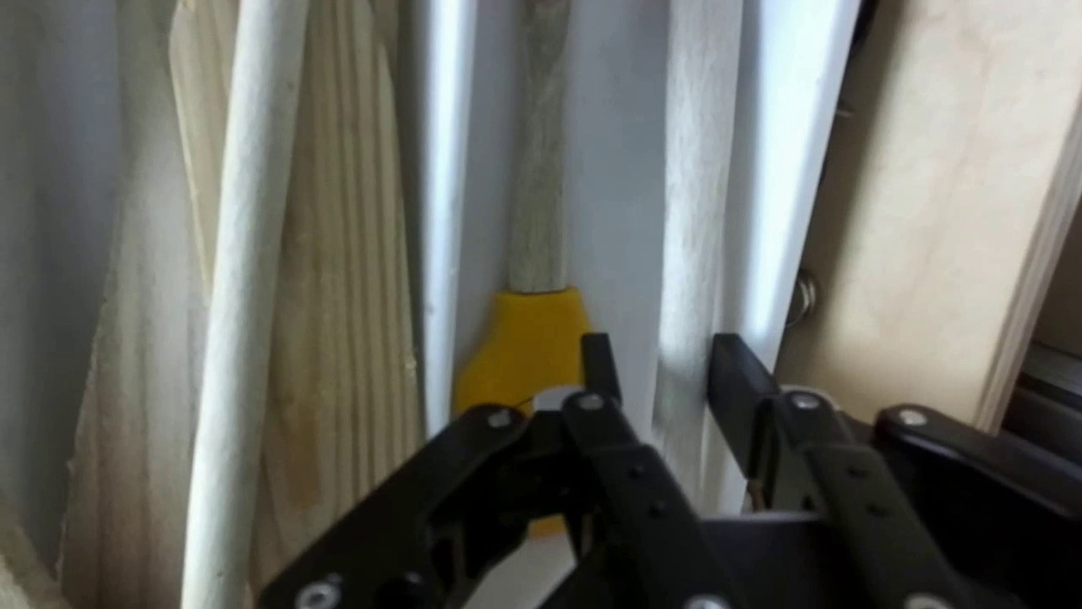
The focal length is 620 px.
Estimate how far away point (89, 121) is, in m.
0.134
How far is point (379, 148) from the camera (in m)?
0.132
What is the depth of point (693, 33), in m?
0.161
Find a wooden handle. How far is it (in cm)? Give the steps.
Pixel: (693, 228)
Edge pixels: (662, 252), (722, 254)
Size in pixels = √((722 - 662)² + (254 - 252)²) = 60 px
True size ≈ 1.6 cm
Depth = focal length × true size / size in pixels = 620 × 1.6 / 60 = 16.5 cm
